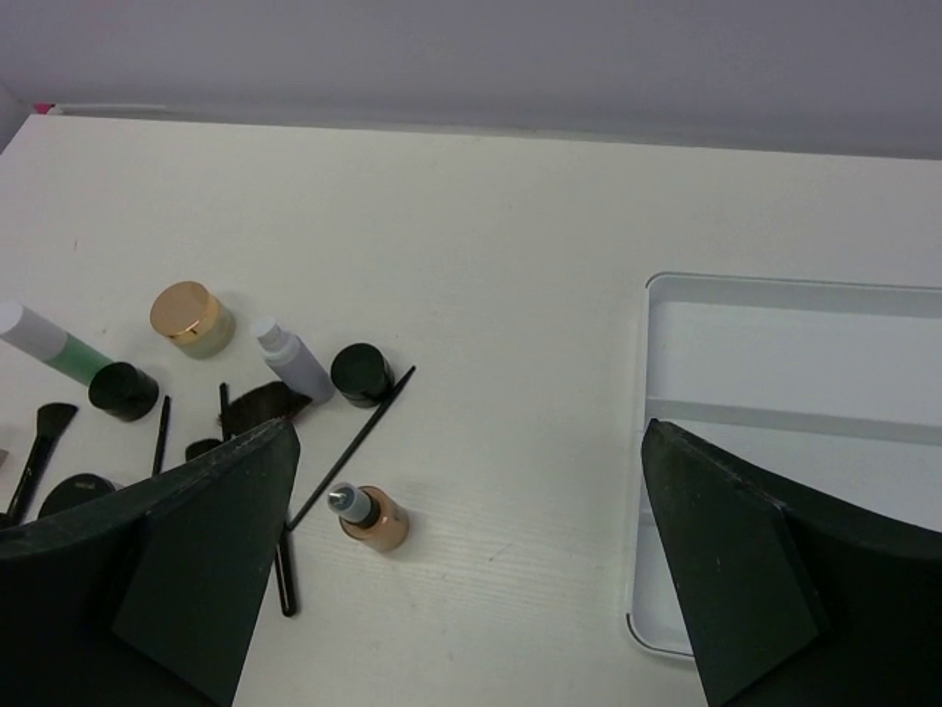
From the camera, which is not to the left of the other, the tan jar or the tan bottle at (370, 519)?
the tan bottle
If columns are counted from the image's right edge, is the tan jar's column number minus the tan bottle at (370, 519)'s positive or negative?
positive
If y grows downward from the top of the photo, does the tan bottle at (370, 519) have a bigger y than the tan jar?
yes
